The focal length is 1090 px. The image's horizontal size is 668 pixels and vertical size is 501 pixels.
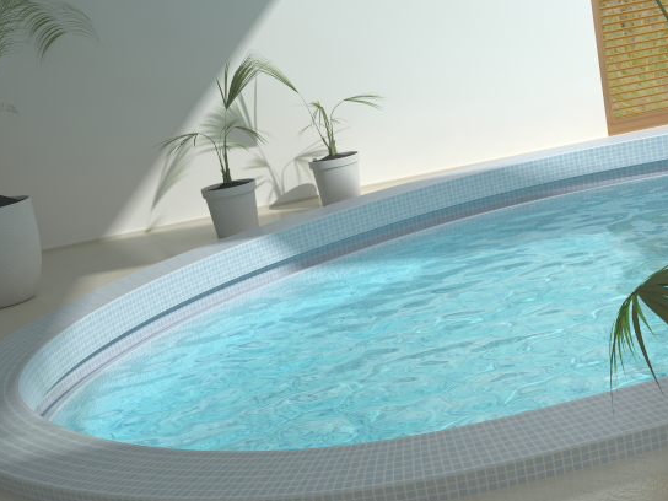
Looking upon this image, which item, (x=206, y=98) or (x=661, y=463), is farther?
(x=206, y=98)

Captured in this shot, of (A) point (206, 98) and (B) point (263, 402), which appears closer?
(B) point (263, 402)

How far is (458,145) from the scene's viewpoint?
30.6 feet

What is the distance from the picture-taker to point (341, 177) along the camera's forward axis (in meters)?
8.65

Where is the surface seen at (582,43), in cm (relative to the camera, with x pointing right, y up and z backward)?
(213, 178, -927)

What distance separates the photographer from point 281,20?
899 cm

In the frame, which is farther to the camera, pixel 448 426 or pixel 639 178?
pixel 639 178

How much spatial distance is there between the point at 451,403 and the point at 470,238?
325cm

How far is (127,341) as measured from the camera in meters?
6.64

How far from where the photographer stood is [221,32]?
897 centimetres

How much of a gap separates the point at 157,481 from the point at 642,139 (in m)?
6.17

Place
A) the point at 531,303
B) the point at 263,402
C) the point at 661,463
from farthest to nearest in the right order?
the point at 531,303 > the point at 263,402 > the point at 661,463

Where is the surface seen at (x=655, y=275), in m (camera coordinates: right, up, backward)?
(0.72, -0.06, -2.40)

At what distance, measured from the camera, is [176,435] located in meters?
4.95

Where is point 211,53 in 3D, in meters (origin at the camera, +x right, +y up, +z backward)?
(-0.98, 1.59, -8.99)

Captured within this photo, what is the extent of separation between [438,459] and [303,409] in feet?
5.75

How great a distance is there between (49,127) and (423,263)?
3472 mm

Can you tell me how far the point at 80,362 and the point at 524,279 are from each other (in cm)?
259

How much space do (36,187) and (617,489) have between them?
694 cm

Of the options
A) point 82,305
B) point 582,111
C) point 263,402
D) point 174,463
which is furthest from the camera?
point 582,111

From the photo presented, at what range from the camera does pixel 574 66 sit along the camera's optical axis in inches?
366

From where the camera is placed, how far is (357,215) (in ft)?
26.4

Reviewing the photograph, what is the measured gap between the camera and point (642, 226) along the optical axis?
714 centimetres
